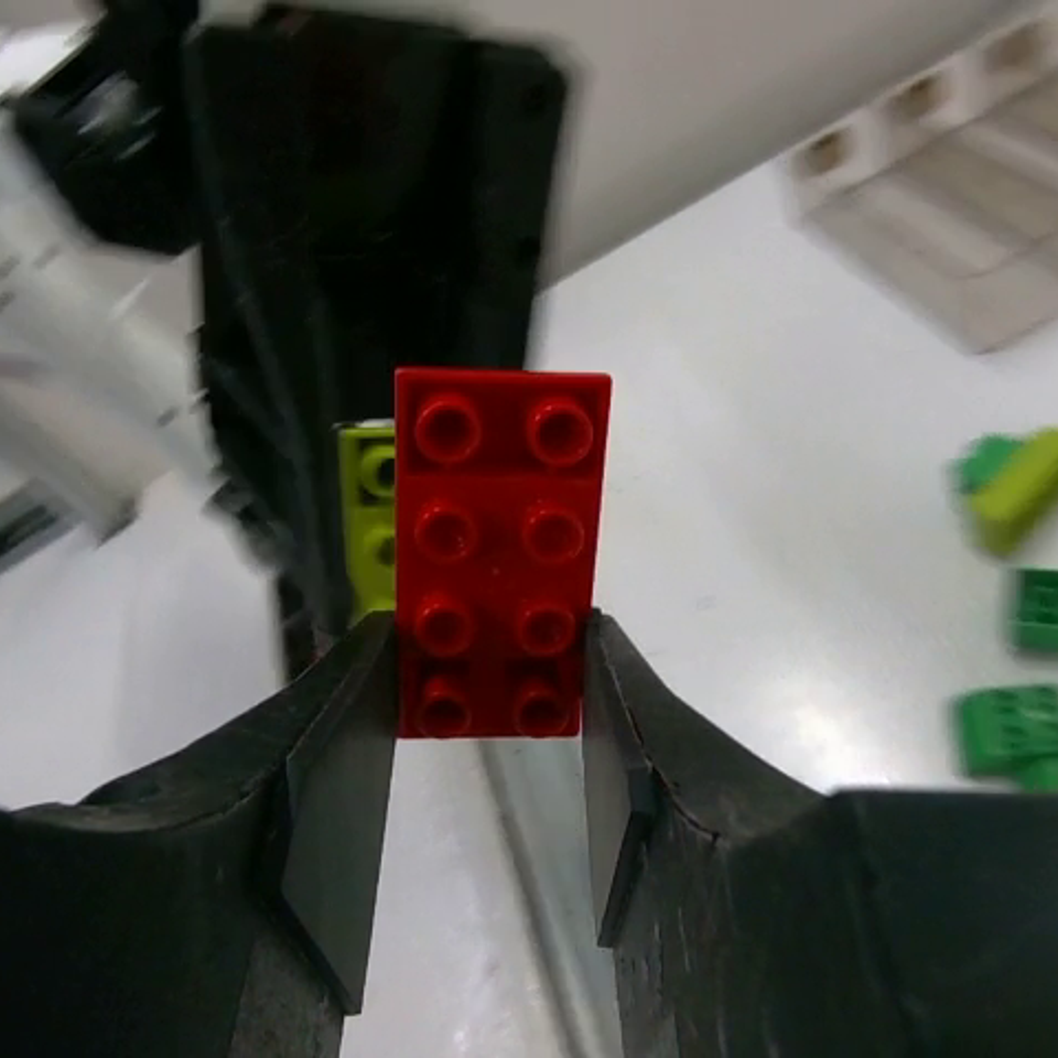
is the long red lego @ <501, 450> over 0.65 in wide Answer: Yes
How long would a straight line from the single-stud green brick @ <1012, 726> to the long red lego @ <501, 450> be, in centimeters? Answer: 32.4 cm
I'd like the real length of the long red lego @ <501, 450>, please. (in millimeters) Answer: 59 mm
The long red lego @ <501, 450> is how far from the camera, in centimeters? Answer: 12.9 cm
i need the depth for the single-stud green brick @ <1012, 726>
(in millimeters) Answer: 358 mm
